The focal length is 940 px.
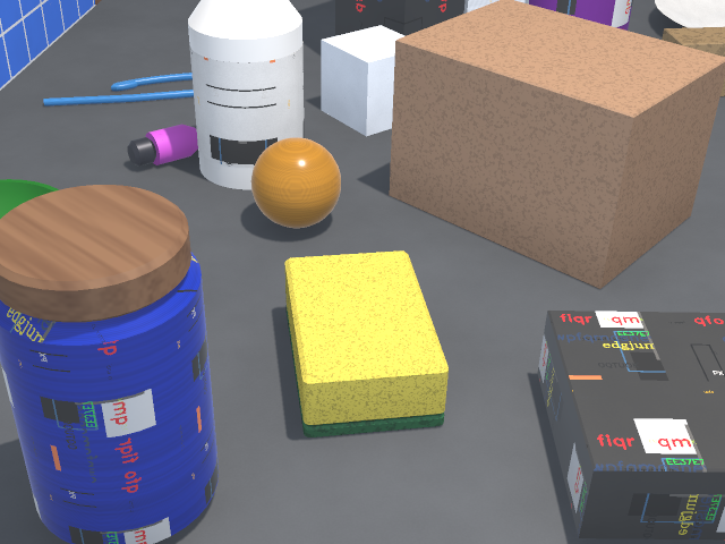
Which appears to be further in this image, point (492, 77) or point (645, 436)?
point (492, 77)

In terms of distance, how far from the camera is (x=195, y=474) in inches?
13.17

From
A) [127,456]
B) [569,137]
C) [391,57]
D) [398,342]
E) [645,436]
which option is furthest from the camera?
[391,57]

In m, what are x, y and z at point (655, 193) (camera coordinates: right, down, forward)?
(0.152, -0.041, 0.490)

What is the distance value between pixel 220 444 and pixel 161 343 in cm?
10.3

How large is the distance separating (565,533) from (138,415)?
0.163 m

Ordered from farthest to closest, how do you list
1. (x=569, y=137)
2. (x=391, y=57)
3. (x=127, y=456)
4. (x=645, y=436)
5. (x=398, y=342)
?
1. (x=391, y=57)
2. (x=569, y=137)
3. (x=398, y=342)
4. (x=645, y=436)
5. (x=127, y=456)

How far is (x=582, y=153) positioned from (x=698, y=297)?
9.8 cm

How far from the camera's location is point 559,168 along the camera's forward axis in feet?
1.543

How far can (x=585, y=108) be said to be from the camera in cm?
44.6

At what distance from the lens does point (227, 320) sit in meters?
0.456

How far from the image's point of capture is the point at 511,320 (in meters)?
0.461

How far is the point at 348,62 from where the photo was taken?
2.030 ft

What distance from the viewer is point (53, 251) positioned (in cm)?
28.7

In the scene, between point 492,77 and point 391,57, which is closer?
point 492,77

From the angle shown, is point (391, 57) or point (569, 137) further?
point (391, 57)

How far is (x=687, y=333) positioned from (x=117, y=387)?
0.235 metres

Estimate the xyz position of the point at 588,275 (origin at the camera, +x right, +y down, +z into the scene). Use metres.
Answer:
(0.116, 0.002, 0.485)

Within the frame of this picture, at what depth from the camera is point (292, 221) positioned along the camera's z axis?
0.509 metres

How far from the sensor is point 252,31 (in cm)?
51.5

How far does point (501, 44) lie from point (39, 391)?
1.038ft

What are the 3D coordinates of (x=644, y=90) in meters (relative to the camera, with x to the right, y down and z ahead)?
(0.136, -0.088, 0.456)

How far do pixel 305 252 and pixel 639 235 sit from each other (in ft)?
0.581
